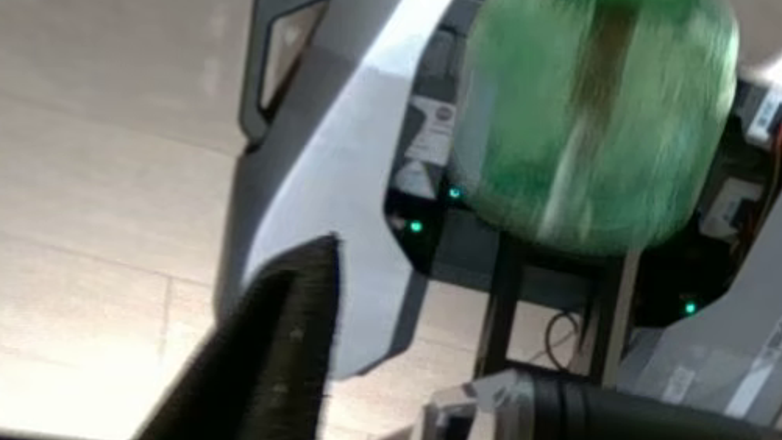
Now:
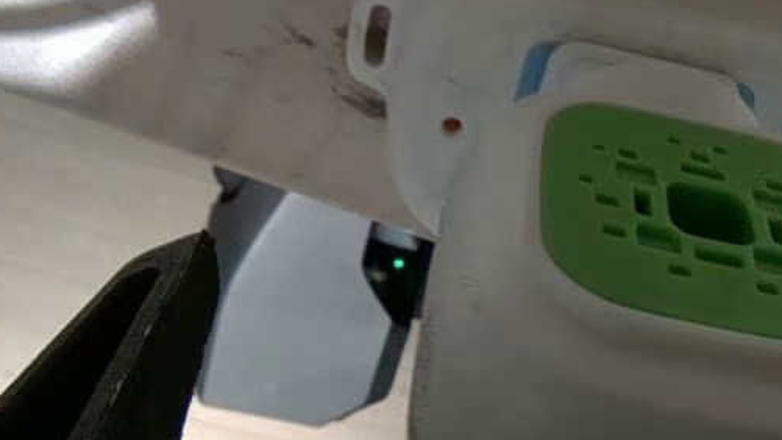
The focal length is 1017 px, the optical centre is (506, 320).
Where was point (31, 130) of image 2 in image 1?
[59, 106]
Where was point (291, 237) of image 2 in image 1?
[314, 175]
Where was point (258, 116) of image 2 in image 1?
out of view
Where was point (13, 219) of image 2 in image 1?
[41, 198]
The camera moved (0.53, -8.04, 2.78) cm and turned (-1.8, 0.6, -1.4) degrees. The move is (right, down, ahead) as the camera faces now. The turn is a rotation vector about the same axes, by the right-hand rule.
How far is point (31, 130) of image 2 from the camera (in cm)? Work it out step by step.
Match in image 1: (59, 106)
Lens distortion: small
Without the rotation = (59, 106) rotated by (1.8, -0.6, 1.4) degrees = (49, 60)
Disparity in y = 60 - 130 = -70 px
Pixels from centre = 60 - 320 = -260 px
Depth = (focal length * move down - pixels from centre * move ahead) / disparity = (1017 * (-8.04) - (-260) * 2.78) / (-70) = (-8176.68 - (-722.8)) / (-70) = -7453.88 / (-70) = 106.5 cm
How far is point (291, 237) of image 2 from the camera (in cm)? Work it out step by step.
Match in image 1: (314, 175)
Lens distortion: small
Without the rotation = (314, 175) rotated by (1.8, -0.6, 1.4) degrees = (306, 137)
Disparity in y = 137 - 237 = -100 px
Pixels from centre = 137 - 320 = -183 px
Depth = (focal length * move down - pixels from centre * move ahead) / disparity = (1017 * (-8.04) - (-183) * 2.78) / (-100) = (-8176.68 - (-508.74)) / (-100) = -7667.94 / (-100) = 76.7 cm
